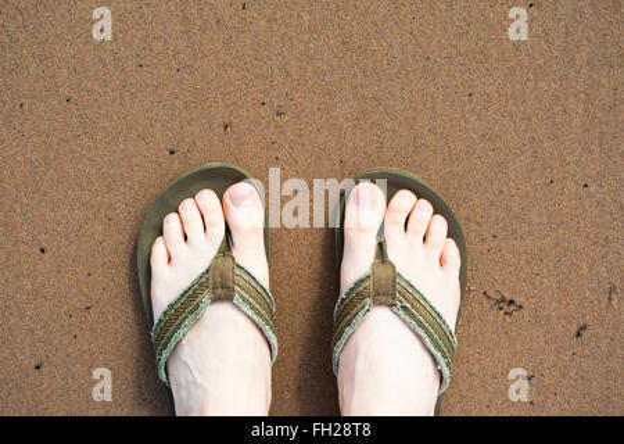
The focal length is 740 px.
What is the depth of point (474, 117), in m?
0.604
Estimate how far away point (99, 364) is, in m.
0.609
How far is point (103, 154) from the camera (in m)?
0.602
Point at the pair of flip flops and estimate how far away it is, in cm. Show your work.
Position in the image: (262, 300)
Endpoints: (137, 261), (465, 286)
Apparent span = sqrt((465 - 137)^2 + (286 - 261)^2) = 329 px
Actual span ≈ 26.0 cm
Depth = focal length * actual span / apparent span = 740 * 26.0 / 329 = 58.5 cm
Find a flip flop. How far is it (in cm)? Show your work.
Position in the image: (395, 282)
Endpoints: (393, 168), (437, 410)
Apparent span = sqrt((437 - 393)^2 + (410 - 168)^2) = 246 px
Actual span ≈ 19.5 cm
Depth = focal length * actual span / apparent span = 740 * 19.5 / 246 = 58.7 cm
